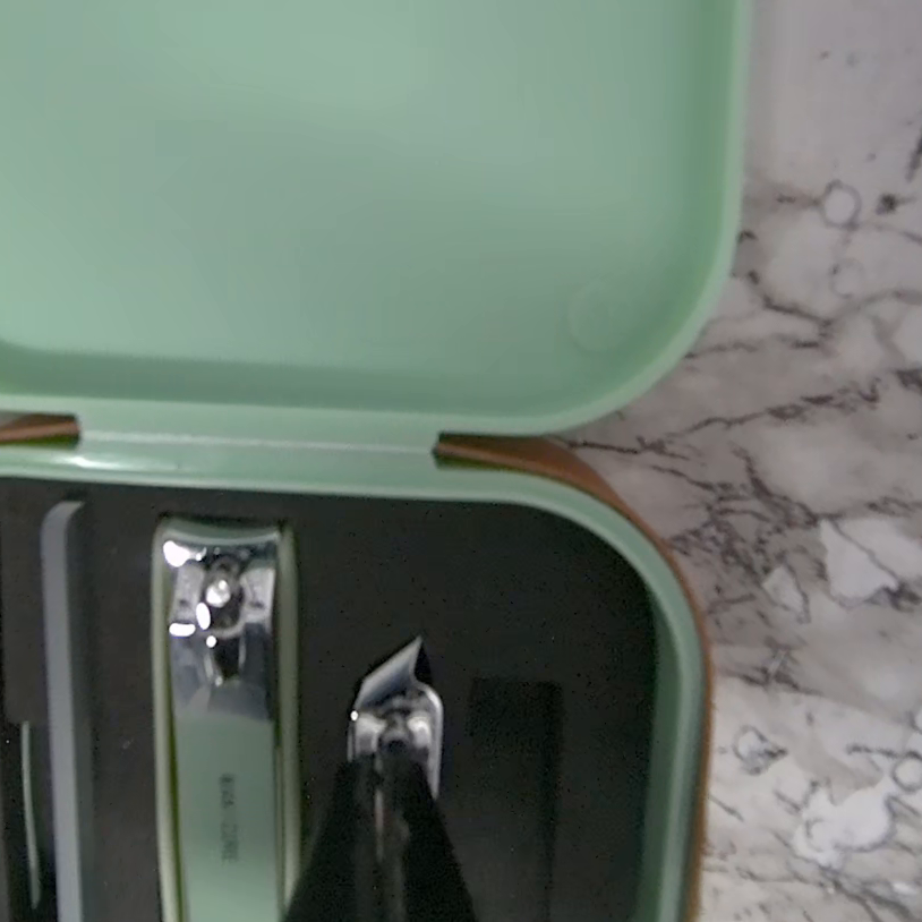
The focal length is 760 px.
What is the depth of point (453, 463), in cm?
9.0
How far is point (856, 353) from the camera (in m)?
0.102
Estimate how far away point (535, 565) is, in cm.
9.3
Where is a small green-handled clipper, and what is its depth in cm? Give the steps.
Pixel: (223, 587)
Opposite edges: (159, 799), (298, 794)
Apparent size = √((298 - 159)² + (799 - 794)²) = 139 px
Physical size ≈ 1.8 cm
Depth = focal length · physical size / apparent size = 760 · 1.8 / 139 = 9.8 cm
